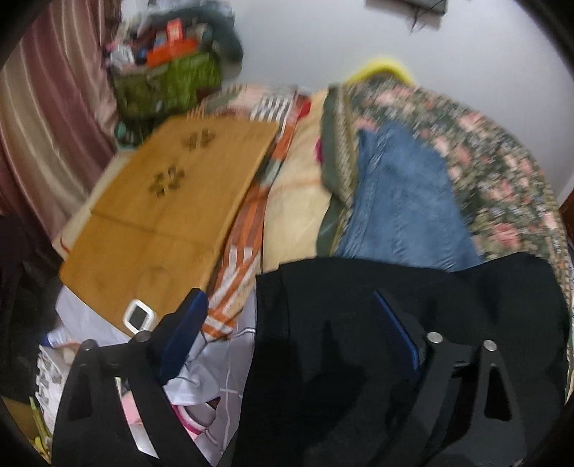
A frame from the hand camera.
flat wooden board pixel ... x=161, y=201
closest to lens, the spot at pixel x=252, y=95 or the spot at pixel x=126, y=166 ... the spot at pixel x=126, y=166
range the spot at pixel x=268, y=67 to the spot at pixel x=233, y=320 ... 134.2 centimeters
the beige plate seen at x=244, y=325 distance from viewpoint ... no beige plate visible
